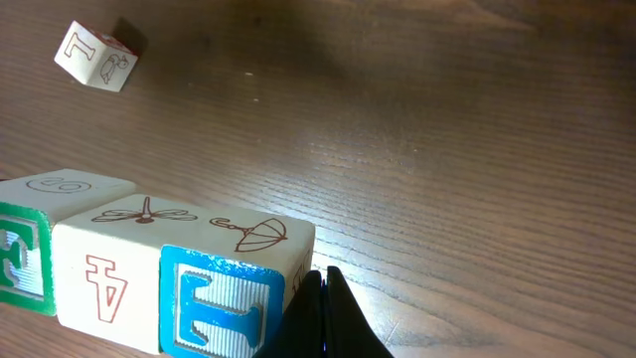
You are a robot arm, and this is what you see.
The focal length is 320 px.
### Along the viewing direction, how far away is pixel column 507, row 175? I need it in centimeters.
18.5 cm

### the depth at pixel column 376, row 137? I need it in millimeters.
199 mm

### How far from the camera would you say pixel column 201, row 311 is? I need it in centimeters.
7.4 cm

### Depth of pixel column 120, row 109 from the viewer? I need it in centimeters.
23.6 cm

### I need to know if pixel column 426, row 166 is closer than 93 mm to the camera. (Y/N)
N

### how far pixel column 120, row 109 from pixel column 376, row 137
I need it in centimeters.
18.6 cm

